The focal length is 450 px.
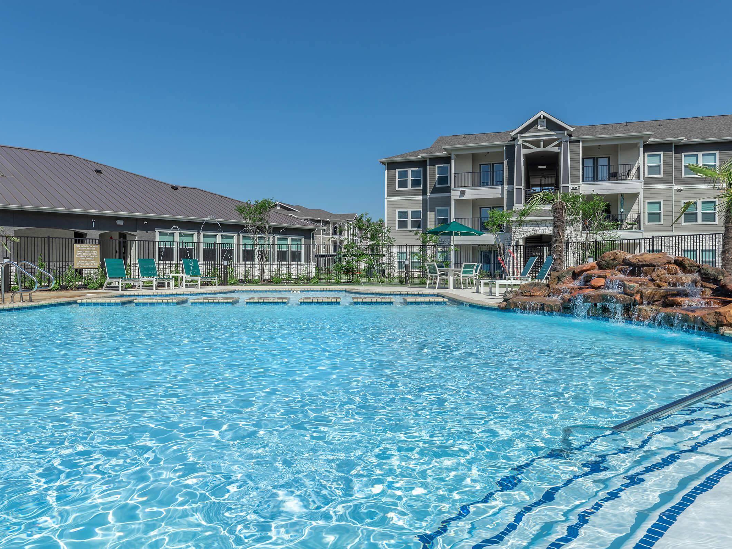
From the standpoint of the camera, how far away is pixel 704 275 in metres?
10.2

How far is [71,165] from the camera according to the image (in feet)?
77.6

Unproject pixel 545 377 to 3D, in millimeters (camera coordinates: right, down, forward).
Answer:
(2130, 1223, 5334)

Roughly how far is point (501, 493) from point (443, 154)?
2751cm

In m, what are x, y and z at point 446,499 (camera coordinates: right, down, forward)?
(0.47, 1.32, 2.64)

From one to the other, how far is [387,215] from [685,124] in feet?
62.6

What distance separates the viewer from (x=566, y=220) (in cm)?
2156

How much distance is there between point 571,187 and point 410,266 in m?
10.2

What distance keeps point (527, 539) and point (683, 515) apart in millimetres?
869

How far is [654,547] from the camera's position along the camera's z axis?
6.85 feet

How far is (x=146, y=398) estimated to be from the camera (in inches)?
179

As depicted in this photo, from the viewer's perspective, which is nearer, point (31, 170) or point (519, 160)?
point (31, 170)

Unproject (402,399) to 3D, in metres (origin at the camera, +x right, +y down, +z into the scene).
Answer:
(0.36, 1.26, 4.51)

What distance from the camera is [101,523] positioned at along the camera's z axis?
7.79 feet

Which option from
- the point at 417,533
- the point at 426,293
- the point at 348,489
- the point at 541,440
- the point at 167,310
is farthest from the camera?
the point at 426,293

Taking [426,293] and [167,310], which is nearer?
[167,310]

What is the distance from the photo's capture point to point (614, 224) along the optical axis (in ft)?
77.2

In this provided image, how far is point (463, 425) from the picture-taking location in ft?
12.5

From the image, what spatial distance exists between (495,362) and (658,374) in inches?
74.8

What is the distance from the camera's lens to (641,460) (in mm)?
3095

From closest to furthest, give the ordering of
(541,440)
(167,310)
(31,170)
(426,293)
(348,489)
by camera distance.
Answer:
(348,489) → (541,440) → (167,310) → (426,293) → (31,170)

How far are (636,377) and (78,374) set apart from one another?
6.68 m

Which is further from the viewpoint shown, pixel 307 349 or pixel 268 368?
pixel 307 349
